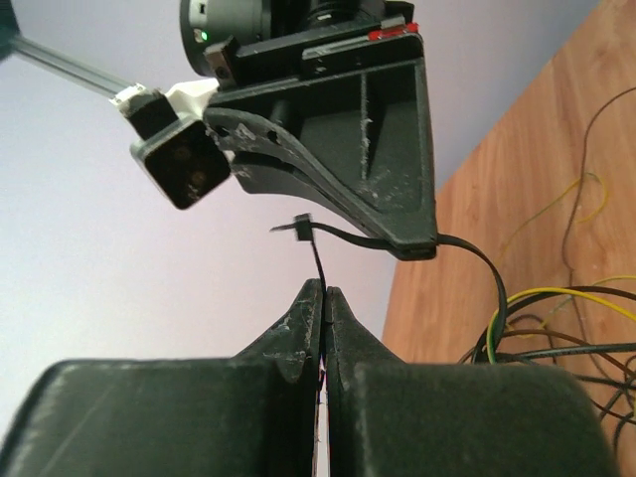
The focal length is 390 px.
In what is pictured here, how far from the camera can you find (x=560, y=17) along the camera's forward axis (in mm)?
540

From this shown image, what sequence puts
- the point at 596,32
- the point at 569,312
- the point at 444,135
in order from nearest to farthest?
the point at 569,312, the point at 596,32, the point at 444,135

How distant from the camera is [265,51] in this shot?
174mm

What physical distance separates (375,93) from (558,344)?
26.9 centimetres

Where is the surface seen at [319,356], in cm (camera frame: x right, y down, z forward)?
(-0.1, 2.4, 8.1)

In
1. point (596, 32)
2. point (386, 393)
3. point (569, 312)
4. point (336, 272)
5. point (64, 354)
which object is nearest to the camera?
point (386, 393)

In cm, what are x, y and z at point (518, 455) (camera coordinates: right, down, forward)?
(1.5, 1.6, 2.9)

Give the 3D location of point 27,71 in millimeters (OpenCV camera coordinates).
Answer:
(-662, -382, 855)

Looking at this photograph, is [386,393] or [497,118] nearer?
[386,393]

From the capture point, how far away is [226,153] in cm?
23.1

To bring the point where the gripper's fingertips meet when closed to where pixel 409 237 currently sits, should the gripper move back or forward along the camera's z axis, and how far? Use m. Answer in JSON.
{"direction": "back", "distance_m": 0.028}

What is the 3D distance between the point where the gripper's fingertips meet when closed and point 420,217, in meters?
0.048

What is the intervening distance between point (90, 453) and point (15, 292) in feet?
2.446

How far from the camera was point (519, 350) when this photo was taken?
354mm

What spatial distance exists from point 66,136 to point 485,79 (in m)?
0.814

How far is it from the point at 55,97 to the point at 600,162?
100.1cm

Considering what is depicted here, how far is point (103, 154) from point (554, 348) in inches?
33.26

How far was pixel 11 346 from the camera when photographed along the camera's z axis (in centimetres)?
56.4

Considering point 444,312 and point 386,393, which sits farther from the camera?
point 444,312

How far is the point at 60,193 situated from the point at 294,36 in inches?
28.53

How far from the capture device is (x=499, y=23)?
22.35 inches

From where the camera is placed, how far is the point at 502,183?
521mm

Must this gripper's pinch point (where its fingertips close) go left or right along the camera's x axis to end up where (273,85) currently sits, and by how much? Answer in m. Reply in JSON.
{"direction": "left", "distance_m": 0.022}

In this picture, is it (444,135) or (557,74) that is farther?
(444,135)

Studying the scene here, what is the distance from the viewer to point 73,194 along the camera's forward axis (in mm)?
724

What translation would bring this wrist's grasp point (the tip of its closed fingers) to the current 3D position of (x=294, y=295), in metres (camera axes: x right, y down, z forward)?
(-0.056, 0.083, 0.594)

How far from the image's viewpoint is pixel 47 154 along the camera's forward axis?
0.755 m
